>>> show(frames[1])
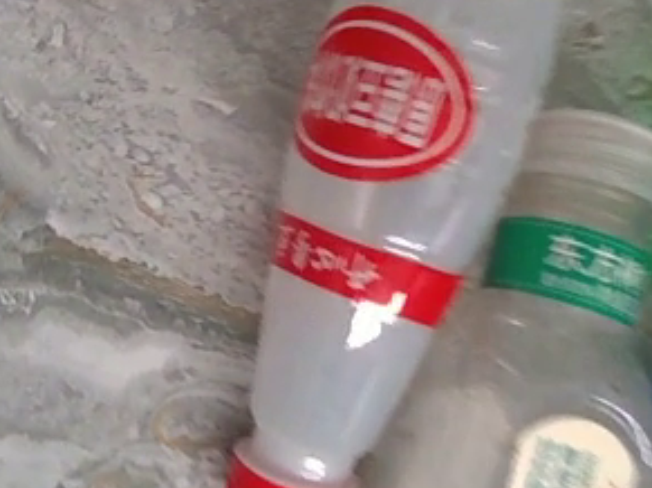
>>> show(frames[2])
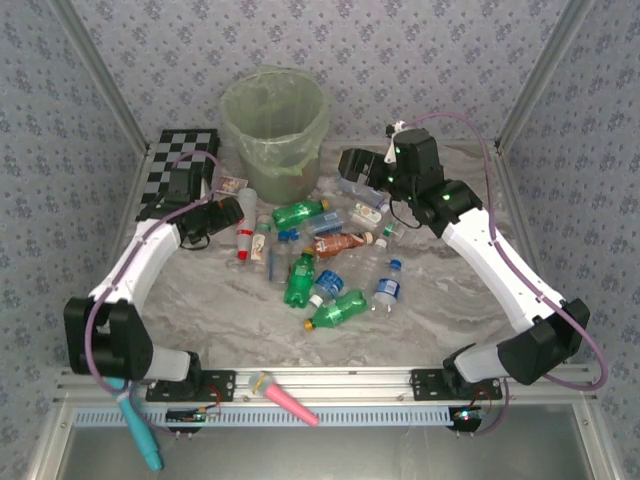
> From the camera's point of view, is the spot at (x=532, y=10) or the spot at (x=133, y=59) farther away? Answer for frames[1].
spot at (x=133, y=59)
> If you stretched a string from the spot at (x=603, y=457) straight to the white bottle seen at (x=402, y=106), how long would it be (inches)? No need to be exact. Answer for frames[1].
3
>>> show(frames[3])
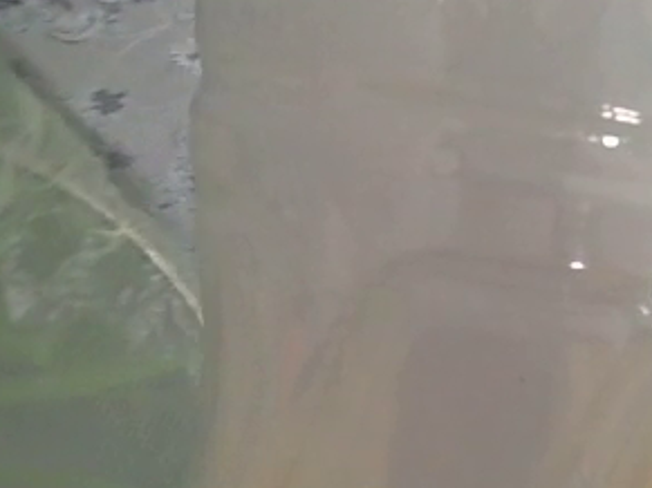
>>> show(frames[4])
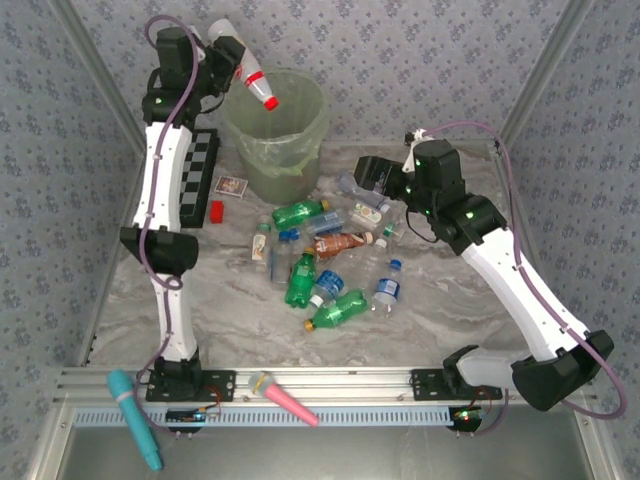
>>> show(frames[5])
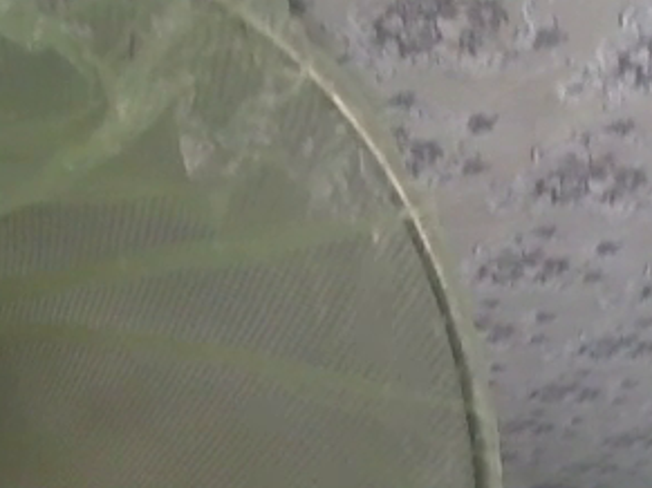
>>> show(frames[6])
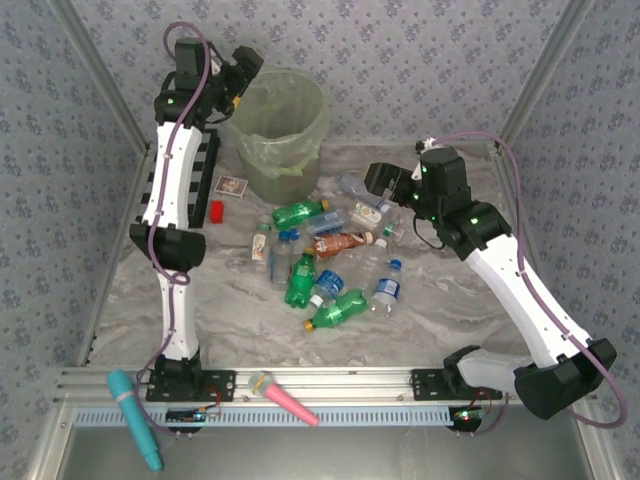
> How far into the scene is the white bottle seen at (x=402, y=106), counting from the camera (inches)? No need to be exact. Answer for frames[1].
7
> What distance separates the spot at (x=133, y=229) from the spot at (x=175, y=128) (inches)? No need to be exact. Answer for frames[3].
2
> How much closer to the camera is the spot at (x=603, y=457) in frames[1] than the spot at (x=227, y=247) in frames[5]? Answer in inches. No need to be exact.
5
